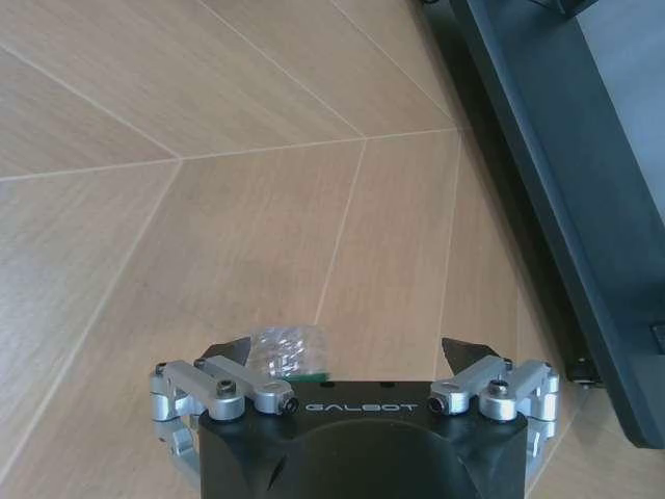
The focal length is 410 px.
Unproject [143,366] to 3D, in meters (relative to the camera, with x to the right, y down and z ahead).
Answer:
(-0.108, 0.066, 0.237)

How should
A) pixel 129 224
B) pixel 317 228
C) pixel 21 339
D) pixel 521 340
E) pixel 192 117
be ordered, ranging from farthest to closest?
pixel 521 340 → pixel 317 228 → pixel 192 117 → pixel 129 224 → pixel 21 339

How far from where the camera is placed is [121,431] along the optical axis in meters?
0.221

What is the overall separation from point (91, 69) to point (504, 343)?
18.55 inches

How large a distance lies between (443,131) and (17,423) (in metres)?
0.496

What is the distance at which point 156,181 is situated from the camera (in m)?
0.271

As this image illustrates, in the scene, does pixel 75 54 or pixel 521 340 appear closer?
pixel 75 54

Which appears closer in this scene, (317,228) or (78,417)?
(78,417)

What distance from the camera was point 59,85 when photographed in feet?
0.817

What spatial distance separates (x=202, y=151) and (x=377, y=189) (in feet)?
0.588

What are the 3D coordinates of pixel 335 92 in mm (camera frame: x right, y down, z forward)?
(7, -162, 408)

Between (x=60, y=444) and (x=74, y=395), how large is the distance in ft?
0.077

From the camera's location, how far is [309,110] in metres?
0.378

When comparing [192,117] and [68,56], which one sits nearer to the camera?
[68,56]

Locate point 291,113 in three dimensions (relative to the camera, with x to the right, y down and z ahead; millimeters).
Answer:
(-33, -125, 362)

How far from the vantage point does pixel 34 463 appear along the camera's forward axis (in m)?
0.196

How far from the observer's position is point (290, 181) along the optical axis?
34.2cm

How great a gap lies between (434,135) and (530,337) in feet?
0.916

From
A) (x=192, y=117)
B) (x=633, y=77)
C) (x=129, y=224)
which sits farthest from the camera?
(x=633, y=77)

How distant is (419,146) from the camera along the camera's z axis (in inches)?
18.65

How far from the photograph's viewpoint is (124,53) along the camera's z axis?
0.922 ft

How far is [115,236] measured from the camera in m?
0.246

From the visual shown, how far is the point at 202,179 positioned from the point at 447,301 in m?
0.275
